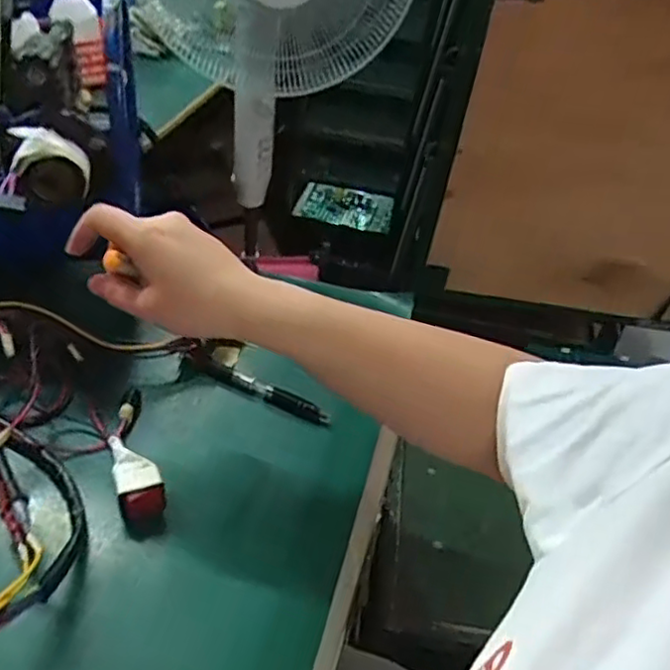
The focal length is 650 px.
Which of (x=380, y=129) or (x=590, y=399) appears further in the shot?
(x=380, y=129)

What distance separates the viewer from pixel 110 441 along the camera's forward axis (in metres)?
0.498

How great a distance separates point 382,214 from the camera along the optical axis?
4.776 ft

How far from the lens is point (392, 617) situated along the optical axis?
74.2cm

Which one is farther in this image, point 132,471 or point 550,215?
point 550,215

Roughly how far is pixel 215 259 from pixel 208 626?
0.786 ft

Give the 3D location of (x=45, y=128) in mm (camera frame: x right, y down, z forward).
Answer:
(-213, -152, 477)

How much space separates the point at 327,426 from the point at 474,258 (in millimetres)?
510

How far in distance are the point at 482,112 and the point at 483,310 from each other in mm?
797

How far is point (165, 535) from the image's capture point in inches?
17.94

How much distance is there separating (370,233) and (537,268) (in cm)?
53.1

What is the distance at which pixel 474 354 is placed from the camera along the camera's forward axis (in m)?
0.464

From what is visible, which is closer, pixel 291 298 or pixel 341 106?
pixel 291 298

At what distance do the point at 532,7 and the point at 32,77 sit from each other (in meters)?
0.472

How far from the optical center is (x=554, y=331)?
4.875 feet

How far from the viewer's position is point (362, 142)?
1266mm

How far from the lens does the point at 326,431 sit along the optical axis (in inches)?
21.46

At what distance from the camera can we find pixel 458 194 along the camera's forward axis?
0.865 metres

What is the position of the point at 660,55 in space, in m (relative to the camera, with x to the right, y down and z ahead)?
(0.330, -0.283, 0.658)

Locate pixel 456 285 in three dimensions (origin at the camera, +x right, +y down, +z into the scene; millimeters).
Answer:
(189, -77, 1012)

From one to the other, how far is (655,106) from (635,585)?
63.9cm

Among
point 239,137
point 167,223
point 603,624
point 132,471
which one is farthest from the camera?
point 239,137

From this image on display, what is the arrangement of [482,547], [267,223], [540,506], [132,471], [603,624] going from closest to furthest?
1. [603,624]
2. [540,506]
3. [132,471]
4. [482,547]
5. [267,223]
